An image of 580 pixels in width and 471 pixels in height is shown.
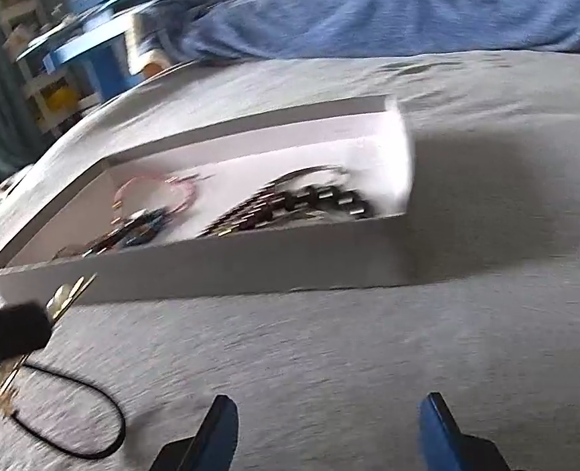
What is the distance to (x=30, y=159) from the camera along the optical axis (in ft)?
5.972

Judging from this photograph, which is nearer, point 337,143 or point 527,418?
point 527,418

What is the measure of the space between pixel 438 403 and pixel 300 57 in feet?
2.998

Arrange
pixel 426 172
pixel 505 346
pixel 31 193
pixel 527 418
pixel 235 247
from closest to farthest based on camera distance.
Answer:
pixel 527 418, pixel 505 346, pixel 235 247, pixel 426 172, pixel 31 193

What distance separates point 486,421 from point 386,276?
8.0 cm

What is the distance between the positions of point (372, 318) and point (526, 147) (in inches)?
8.33

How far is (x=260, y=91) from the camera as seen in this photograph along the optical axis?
0.609 m

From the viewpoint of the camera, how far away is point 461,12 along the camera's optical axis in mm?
717

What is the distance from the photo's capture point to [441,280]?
175 millimetres

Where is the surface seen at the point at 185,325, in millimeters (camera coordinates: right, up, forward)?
(-52, -43, 193)

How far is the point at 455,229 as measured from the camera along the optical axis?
0.205 metres

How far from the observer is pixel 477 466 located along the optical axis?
2.81 inches

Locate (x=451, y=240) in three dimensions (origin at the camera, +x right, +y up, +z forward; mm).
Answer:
(81, -1, 198)

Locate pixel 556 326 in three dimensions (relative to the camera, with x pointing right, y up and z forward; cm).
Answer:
(10.5, -3.2, 13.6)

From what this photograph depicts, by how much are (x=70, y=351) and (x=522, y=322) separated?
22.6 centimetres

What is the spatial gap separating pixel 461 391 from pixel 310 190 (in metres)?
0.154

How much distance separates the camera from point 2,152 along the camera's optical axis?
1.631 metres

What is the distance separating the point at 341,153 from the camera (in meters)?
0.314

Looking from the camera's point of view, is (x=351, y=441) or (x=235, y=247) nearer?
(x=351, y=441)

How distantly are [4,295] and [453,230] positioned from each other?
30.3cm

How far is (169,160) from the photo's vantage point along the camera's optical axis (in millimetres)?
379

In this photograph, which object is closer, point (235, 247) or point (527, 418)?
point (527, 418)

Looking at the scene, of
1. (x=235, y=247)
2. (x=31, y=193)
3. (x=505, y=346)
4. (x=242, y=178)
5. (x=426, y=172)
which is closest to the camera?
(x=505, y=346)
